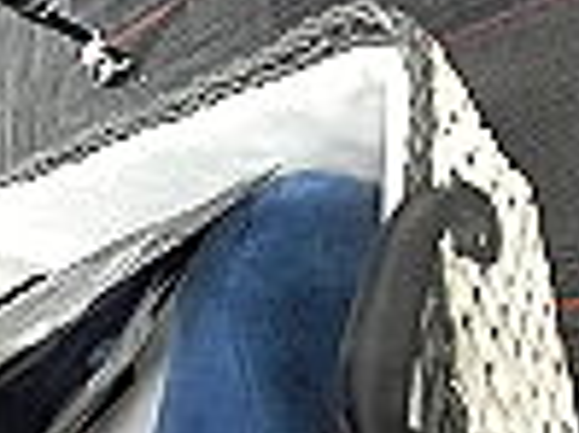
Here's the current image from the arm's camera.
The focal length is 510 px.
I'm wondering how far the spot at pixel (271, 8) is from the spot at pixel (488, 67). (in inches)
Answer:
14 in
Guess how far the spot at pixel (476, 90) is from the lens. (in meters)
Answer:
0.59 m
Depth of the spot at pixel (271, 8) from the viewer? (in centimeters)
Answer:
78 cm
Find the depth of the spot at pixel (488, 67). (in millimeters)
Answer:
589 mm
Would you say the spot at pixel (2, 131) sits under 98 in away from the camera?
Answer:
Yes
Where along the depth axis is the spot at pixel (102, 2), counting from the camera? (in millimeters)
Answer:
1056 mm
